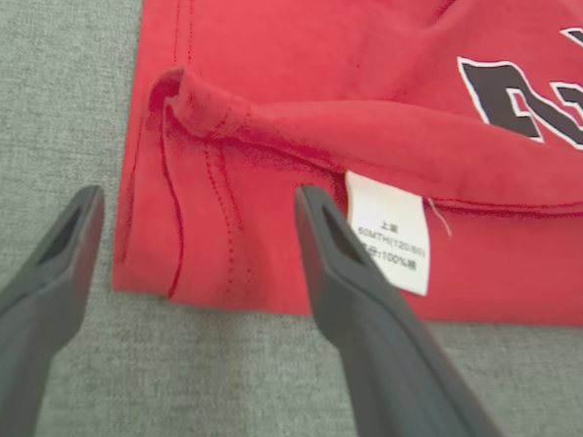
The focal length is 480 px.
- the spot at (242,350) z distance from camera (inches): 4.8
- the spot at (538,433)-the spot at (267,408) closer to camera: spot at (267,408)
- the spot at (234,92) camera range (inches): 5.9
